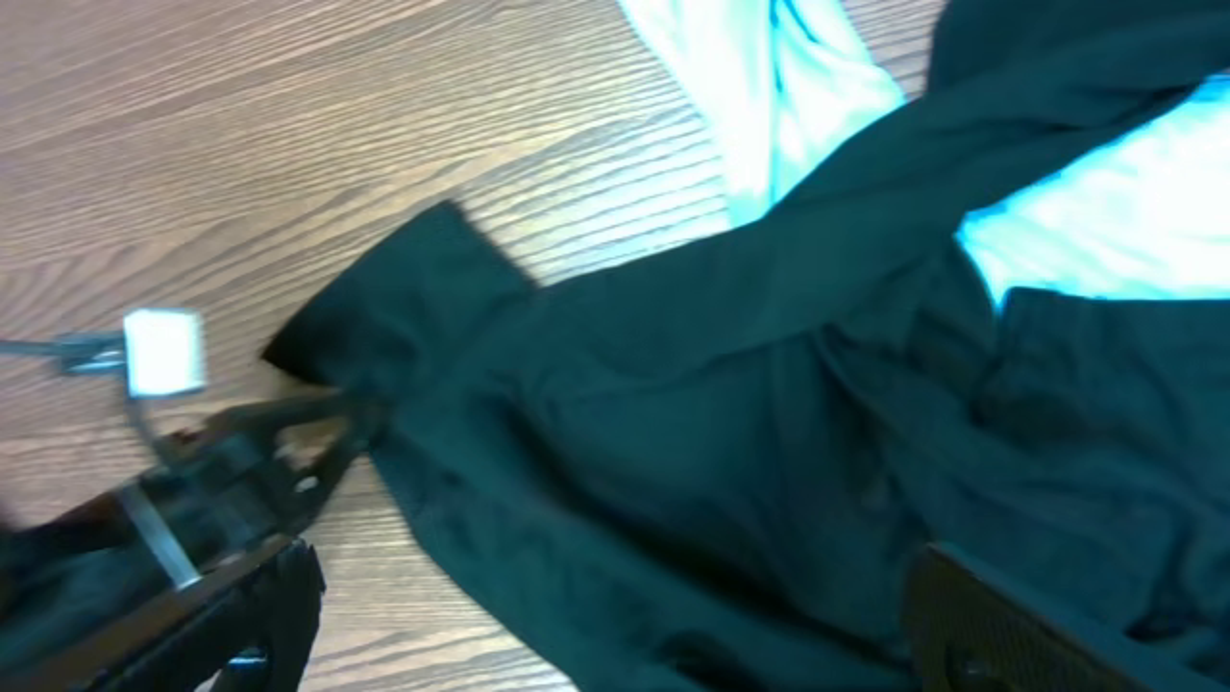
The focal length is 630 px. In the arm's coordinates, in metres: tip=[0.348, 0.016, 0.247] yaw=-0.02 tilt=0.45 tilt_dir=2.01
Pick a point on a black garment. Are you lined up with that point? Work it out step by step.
Black garment: at (702, 423)
Spot straight below the gripper: (706, 395)
Error right in the image: about -0.002 m
Error up in the image: about -0.015 m
Image right, in the arm's axes = (cos(yaw), sin(yaw)) = (cos(-0.02), sin(-0.02)) = (1.000, -0.020)
Image up, in the arm's axes = (-sin(yaw), cos(yaw)) = (0.020, 1.000)
Move = error right * image right + error up * image up = -0.002 * (1.000, -0.020) + (-0.015) * (0.020, 1.000) = (-0.002, -0.015) m
Target = tip + move = (0.348, 0.016) + (-0.002, -0.015) = (0.346, 0.001) m
Length of the move = sqrt((-0.002)^2 + (-0.015)^2) = 0.015 m
Lined up (within 0.02 m)? 0.015 < 0.02, so yes
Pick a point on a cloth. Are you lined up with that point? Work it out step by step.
Cloth: at (765, 58)
Spot straight below the gripper: (706, 395)
Error right in the image: about 0.029 m
Error up in the image: about 0.182 m
Image right, in the arm's axes = (cos(yaw), sin(yaw)) = (cos(-0.02), sin(-0.02)) = (1.000, -0.020)
Image up, in the arm's axes = (-sin(yaw), cos(yaw)) = (0.020, 1.000)
Move = error right * image right + error up * image up = 0.029 * (1.000, -0.020) + 0.182 * (0.020, 1.000) = (0.033, 0.181) m
Target = tip + move = (0.348, 0.016) + (0.033, 0.181) = (0.381, 0.197) m
Length of the move = sqrt(0.033^2 + 0.181^2) = 0.184 m
Lined up (within 0.02 m)? 0.184 >= 0.02, so no
